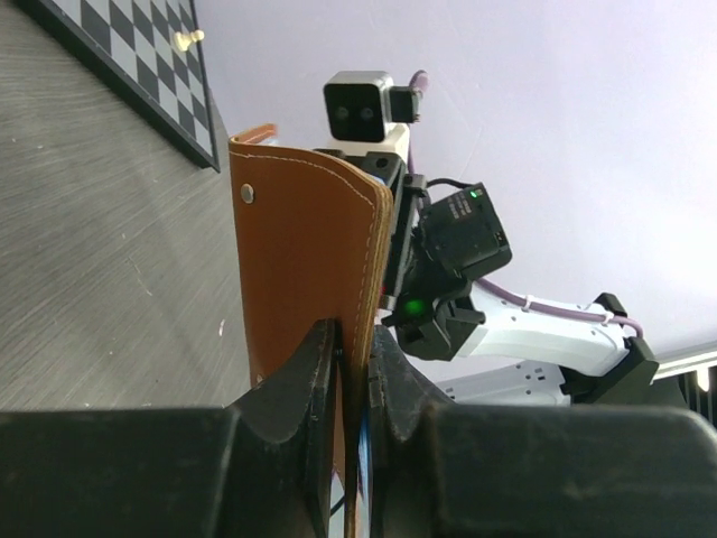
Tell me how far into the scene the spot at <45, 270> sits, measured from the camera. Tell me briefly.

Maybe 30.2 cm.

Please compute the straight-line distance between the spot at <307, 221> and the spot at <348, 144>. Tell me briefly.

Around 21.0 cm.

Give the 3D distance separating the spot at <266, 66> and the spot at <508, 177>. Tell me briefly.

My estimate is 41.1 cm.

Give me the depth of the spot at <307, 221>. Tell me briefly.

Its depth is about 13.4 cm.

